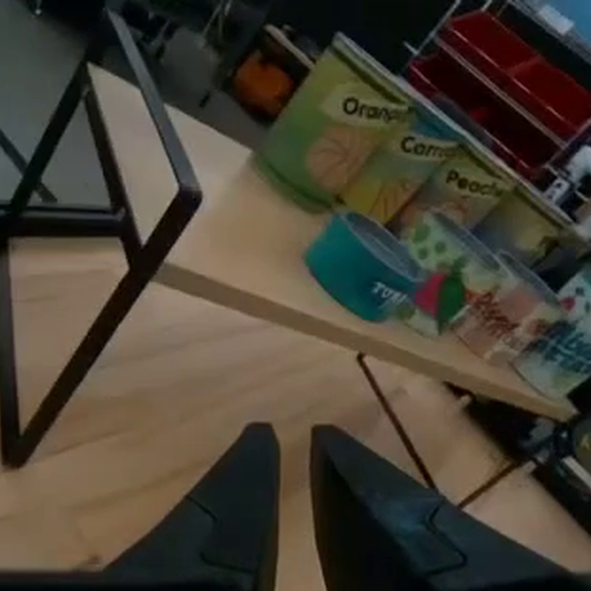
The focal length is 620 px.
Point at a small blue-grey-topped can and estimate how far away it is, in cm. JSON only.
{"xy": [365, 267], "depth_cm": 33.4}
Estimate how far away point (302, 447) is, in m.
0.494
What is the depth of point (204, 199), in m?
0.334
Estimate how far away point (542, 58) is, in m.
3.278
